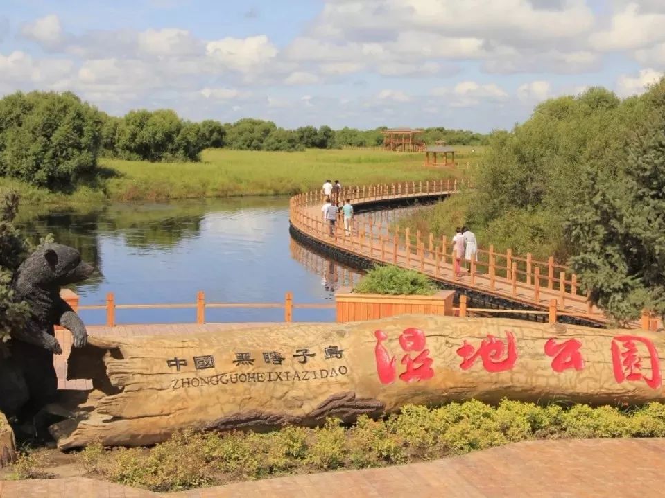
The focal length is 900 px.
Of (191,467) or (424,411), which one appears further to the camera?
(424,411)

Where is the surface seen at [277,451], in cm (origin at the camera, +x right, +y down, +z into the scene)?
(-55, 205, 909)

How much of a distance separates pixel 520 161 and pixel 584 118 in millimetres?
3092

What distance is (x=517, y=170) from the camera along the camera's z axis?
35.2m

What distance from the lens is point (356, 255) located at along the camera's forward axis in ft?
107

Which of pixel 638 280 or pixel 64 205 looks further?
pixel 64 205

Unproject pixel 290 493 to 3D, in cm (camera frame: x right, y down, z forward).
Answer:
(-38, 225, 824)

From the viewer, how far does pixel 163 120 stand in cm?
7915

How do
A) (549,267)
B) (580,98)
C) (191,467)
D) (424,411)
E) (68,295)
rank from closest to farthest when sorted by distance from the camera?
(191,467)
(424,411)
(68,295)
(549,267)
(580,98)

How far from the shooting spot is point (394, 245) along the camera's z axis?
28.8 metres

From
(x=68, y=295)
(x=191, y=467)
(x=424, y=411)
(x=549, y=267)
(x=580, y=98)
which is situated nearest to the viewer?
(x=191, y=467)

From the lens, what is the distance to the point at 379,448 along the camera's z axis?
9360 mm

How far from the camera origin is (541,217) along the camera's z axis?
30303 millimetres

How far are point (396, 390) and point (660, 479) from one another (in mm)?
2921

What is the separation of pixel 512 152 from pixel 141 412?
94.5ft

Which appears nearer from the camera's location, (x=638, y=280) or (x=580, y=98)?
(x=638, y=280)

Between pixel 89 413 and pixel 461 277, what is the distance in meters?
16.9

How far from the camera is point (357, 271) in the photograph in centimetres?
3224

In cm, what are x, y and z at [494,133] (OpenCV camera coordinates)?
(684, -490, 3818)

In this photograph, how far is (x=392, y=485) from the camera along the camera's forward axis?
8494mm

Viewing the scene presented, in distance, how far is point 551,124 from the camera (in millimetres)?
36865

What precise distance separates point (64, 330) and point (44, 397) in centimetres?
650

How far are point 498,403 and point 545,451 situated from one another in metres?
1.05
